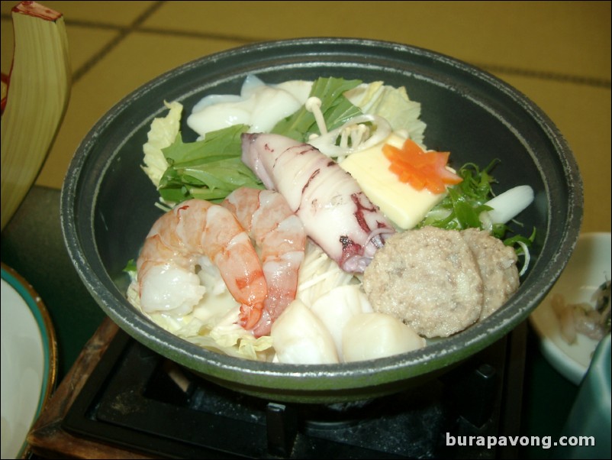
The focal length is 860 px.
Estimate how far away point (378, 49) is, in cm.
35.8
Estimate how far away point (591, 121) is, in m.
0.54
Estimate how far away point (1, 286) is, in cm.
41.0
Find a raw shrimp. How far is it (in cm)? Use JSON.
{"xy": [272, 245], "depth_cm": 31.7}
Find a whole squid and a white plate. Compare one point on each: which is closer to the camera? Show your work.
Whole squid: pixel (320, 197), depth: about 32.4 cm
White plate: pixel (574, 292), depth: about 42.8 cm
Compare the depths: 32.4 < 42.8
Closer: whole squid
